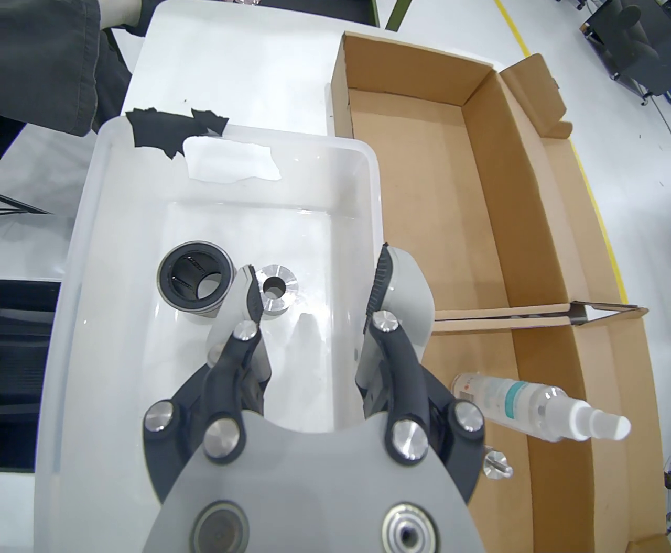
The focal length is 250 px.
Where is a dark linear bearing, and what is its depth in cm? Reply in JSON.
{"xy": [190, 264], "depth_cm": 19.5}
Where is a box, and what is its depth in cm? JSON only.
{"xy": [485, 195], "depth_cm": 33.2}
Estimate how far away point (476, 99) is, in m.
0.345
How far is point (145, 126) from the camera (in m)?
0.169
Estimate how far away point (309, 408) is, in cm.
23.1
